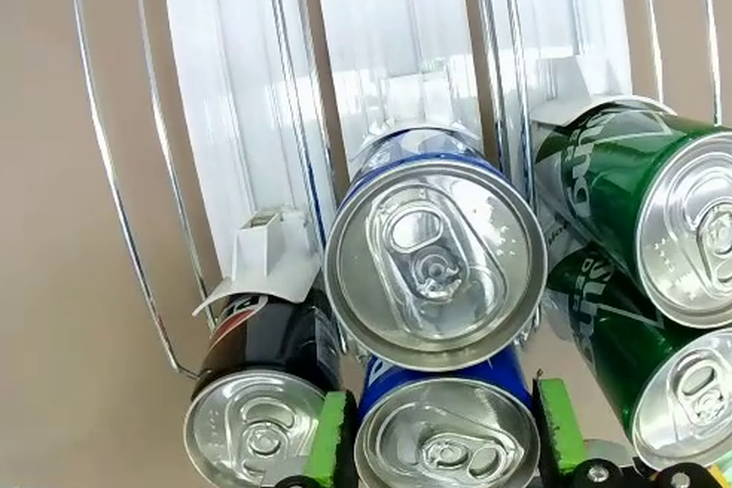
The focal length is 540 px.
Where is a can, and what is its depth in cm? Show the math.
Position in the image: (436, 258)
Edges: (339, 210), (539, 295)
Size in pixels = sqrt((539 - 339)^2 + (295 - 210)^2) = 217 px
Real size: about 5.0 cm
Depth = focal length * real size / size in pixels = 540 * 5.0 / 217 = 12.4 cm
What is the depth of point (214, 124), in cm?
23.9
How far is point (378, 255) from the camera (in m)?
0.12
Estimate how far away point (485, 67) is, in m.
0.23
